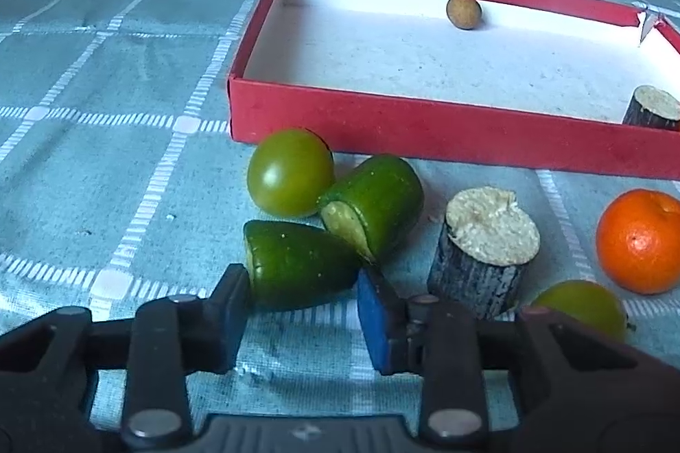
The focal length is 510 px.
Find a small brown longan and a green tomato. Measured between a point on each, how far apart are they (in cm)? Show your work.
Small brown longan: at (463, 9), depth ≈ 34.1 cm
Green tomato: at (291, 167), depth ≈ 18.4 cm
Gap in the image plane ≈ 15.8 cm
Depth gap = 34.1 - 18.4 = 15.7 cm
Distance = √(gap in the image plane² + depth gap²) = √(15.8² + 15.7²) = 22.3 cm
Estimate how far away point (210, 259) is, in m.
0.182
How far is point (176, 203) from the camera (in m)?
0.206
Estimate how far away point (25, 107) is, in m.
0.262
